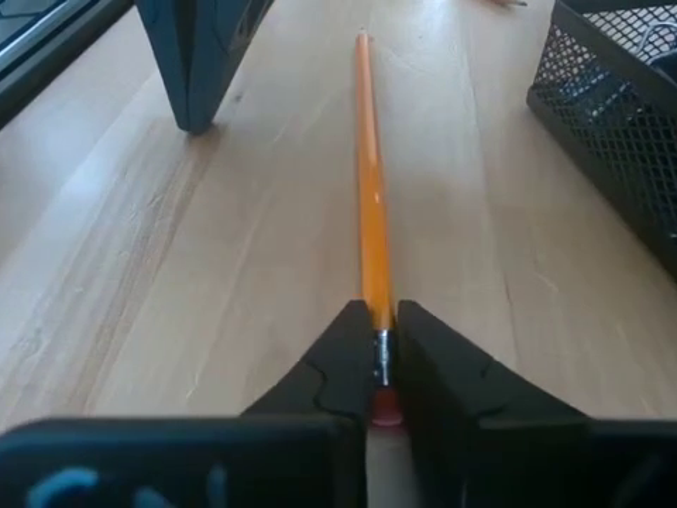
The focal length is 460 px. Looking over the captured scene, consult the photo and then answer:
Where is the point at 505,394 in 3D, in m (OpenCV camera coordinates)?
(0.024, 0.020, 0.065)

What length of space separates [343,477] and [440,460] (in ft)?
0.14

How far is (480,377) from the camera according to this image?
69 mm

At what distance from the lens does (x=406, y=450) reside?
0.10 m

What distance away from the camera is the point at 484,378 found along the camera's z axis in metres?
0.07

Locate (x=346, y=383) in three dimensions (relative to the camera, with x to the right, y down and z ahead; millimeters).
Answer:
(1, 19, 67)

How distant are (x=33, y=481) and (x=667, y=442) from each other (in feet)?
0.16

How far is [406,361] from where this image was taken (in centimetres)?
8.8

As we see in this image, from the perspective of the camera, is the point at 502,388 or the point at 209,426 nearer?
the point at 209,426

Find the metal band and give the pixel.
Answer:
[382, 354]

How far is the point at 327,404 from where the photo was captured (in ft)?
0.20

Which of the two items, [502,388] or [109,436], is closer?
[109,436]

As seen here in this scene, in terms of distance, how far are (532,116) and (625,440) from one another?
0.18 metres

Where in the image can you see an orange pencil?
(373, 212)

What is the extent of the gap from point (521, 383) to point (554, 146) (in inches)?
5.20

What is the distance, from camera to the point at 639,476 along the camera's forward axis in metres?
0.04

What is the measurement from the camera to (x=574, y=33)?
0.16 metres

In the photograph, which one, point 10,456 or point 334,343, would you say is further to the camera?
point 334,343

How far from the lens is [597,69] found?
15.1cm
